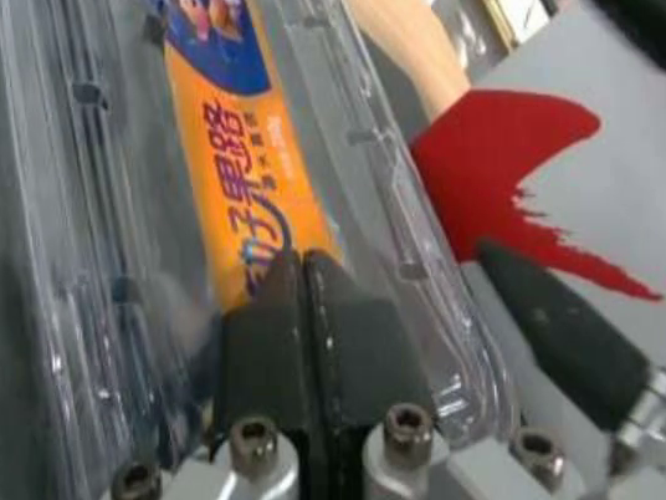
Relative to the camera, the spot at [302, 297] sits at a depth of 5.1 inches.
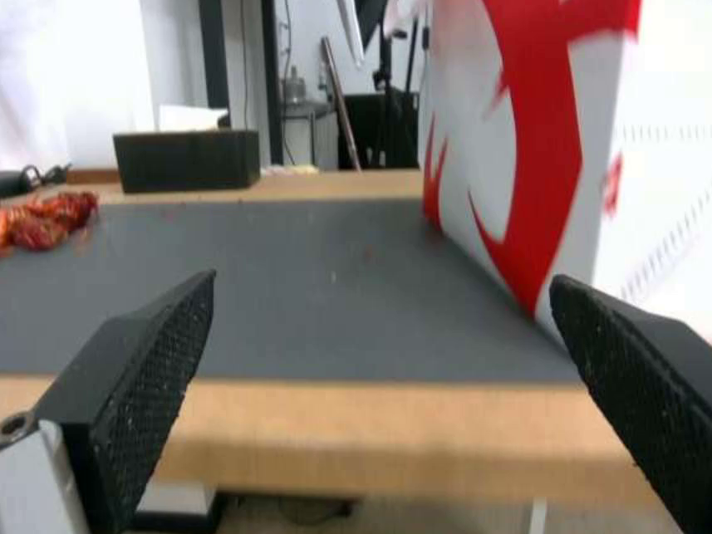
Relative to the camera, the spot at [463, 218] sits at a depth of 14.1 inches.
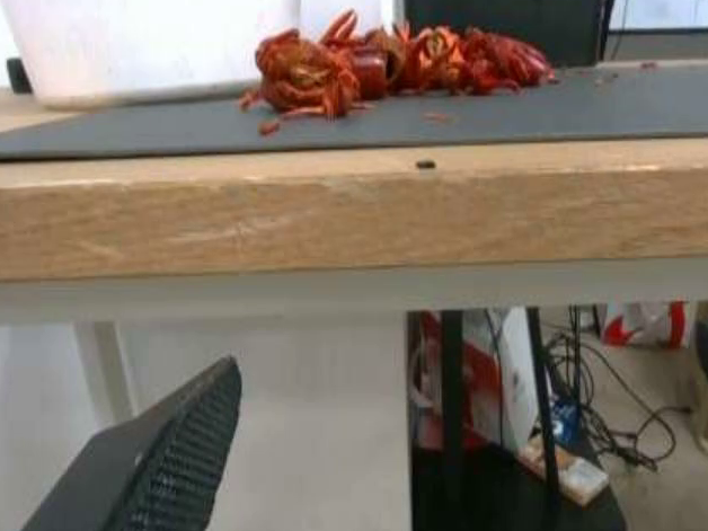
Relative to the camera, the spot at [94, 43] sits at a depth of 14.2 inches.
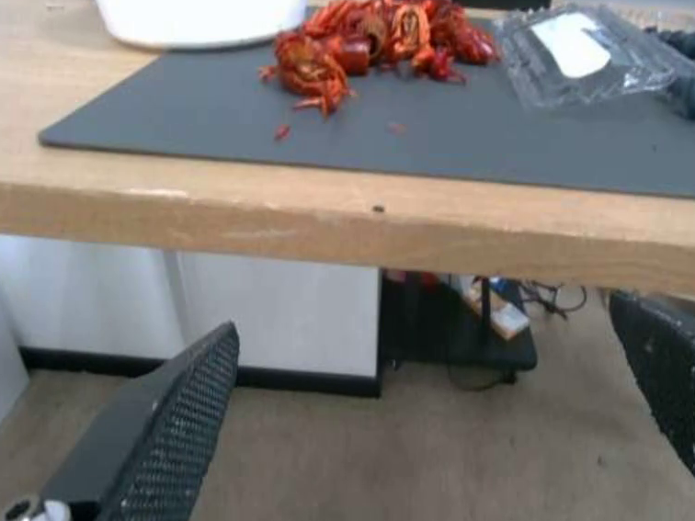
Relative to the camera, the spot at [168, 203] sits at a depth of 8.7 inches.
